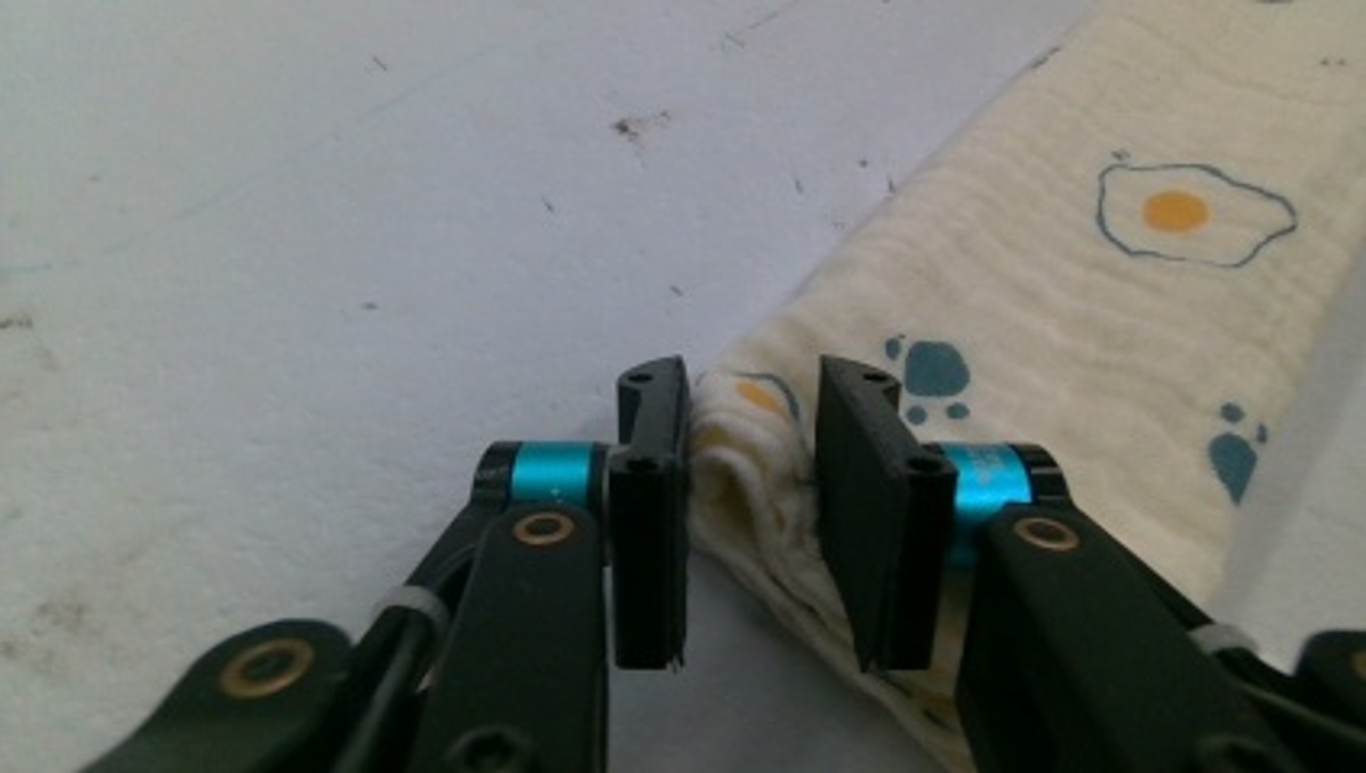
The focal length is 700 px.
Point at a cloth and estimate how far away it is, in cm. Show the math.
Location: (1084, 285)
Opposite edges: (932, 168), (1238, 495)
Apparent size = √((1238 - 932)² + (495 - 168)²) = 448 px
Physical size ≈ 7.7 cm
Distance = focal length · physical size / apparent size = 700 · 7.7 / 448 = 12.0 cm
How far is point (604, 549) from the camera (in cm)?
6.9
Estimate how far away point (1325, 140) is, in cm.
15.8
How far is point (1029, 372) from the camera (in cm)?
10.8
